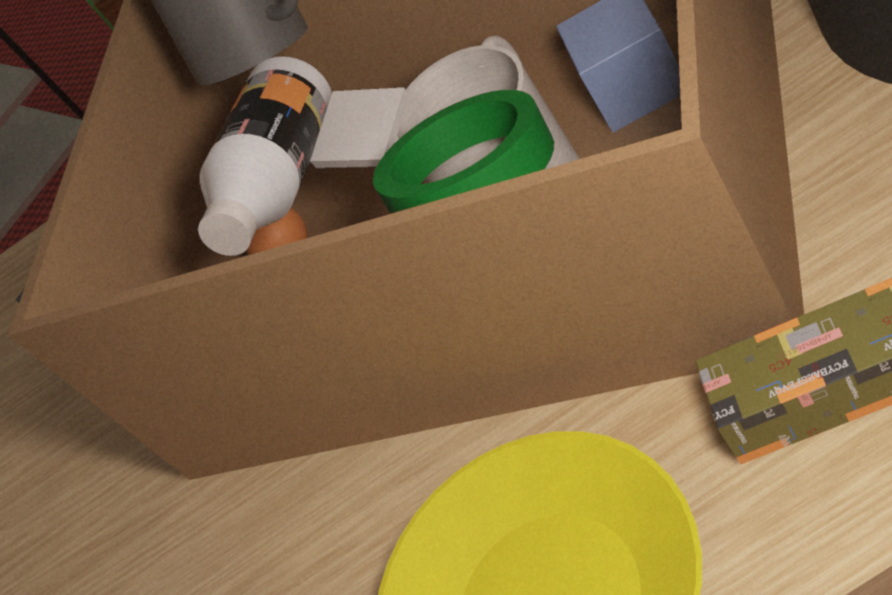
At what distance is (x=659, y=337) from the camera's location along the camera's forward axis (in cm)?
68.9

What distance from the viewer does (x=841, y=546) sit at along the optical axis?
0.616 m

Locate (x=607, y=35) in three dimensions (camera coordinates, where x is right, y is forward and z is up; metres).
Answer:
(0.100, 0.819, 0.162)

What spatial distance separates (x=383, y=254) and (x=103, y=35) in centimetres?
230.1

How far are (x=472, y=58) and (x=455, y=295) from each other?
0.671 ft

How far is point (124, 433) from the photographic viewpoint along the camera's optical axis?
35.77 inches

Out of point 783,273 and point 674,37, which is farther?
point 674,37

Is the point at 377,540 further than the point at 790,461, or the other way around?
the point at 377,540

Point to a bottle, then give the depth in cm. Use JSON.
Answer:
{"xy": [261, 152], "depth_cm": 75.4}

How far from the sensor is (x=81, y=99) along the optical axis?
266.6 cm

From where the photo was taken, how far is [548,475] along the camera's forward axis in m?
0.702

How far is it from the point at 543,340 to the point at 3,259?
1.964 feet

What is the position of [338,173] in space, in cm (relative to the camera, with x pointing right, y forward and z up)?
(-7.8, 96.0, 9.0)

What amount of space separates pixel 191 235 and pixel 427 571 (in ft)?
1.047

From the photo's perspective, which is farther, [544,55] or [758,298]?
[544,55]

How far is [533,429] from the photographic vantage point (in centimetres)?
74.2

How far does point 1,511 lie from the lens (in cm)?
92.3

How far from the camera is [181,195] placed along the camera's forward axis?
35.49 inches
